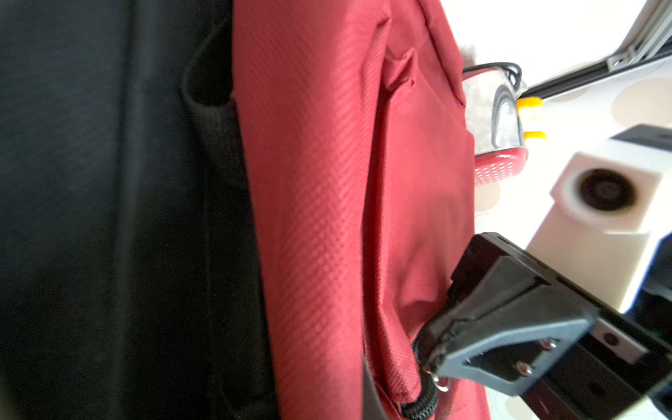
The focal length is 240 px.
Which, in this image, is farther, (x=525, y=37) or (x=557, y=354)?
(x=525, y=37)

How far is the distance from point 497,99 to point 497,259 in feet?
1.19

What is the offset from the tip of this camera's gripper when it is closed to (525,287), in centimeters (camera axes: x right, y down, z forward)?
(10.7, -1.0, 3.5)

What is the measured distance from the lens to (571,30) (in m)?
0.43

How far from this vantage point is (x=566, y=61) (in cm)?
51.7

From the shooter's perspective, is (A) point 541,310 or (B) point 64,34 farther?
(A) point 541,310

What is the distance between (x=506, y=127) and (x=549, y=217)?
0.33 metres

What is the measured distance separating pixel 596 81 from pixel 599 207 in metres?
0.71

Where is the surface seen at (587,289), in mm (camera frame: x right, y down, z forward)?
(145, 43, 134)

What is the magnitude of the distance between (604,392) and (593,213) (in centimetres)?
8.8

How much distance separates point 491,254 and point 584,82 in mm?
694

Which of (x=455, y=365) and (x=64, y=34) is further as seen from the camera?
(x=455, y=365)

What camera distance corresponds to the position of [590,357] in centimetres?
12.3

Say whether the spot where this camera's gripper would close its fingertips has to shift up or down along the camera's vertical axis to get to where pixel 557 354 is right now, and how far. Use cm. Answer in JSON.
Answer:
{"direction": "down", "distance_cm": 2.3}

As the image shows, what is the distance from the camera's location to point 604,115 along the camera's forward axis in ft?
1.79

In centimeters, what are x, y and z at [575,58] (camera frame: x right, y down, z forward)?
(52.9, -30.9, 51.3)

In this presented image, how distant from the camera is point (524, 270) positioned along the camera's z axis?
0.459 ft

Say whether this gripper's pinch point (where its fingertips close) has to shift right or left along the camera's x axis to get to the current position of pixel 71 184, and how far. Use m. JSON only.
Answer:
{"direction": "left", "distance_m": 0.056}

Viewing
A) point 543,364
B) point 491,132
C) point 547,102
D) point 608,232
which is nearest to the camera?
point 608,232

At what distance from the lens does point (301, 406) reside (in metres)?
0.06

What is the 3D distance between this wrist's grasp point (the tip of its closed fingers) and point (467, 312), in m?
0.08

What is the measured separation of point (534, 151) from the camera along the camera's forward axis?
1.435 ft

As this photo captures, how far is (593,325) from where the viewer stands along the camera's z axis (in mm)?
121

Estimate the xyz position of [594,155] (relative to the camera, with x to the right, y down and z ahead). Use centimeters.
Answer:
(11.7, -2.3, 10.5)

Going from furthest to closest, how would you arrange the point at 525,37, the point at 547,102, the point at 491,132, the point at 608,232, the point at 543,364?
the point at 547,102
the point at 525,37
the point at 491,132
the point at 543,364
the point at 608,232

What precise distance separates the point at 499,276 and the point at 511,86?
0.42 meters

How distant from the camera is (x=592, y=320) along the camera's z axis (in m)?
0.12
